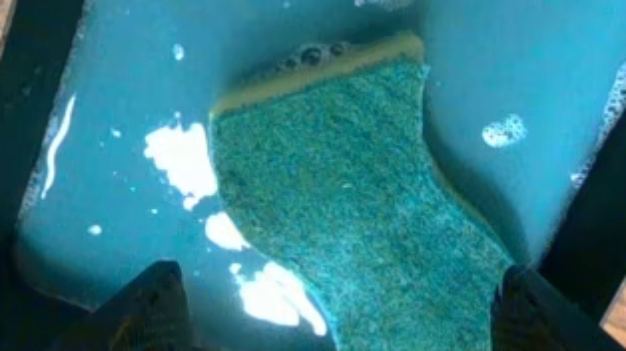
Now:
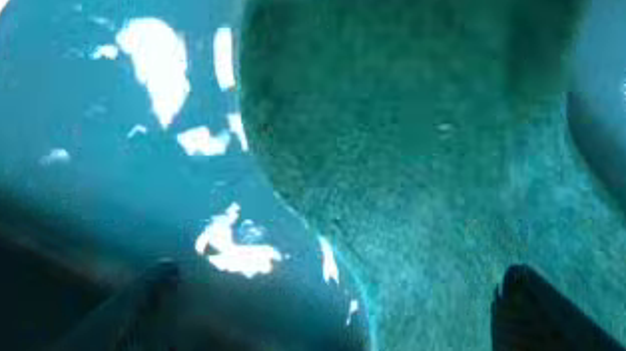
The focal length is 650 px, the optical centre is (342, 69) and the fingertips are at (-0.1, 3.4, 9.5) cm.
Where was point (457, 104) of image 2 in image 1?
[352, 170]
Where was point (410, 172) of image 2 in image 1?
[332, 218]
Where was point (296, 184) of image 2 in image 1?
[261, 236]
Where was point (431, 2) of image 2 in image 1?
[322, 109]
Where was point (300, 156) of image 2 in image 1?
[260, 217]
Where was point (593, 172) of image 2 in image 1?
[464, 200]
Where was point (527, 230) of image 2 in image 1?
[418, 247]
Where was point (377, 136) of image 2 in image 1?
[306, 198]
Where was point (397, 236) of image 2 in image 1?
[335, 263]
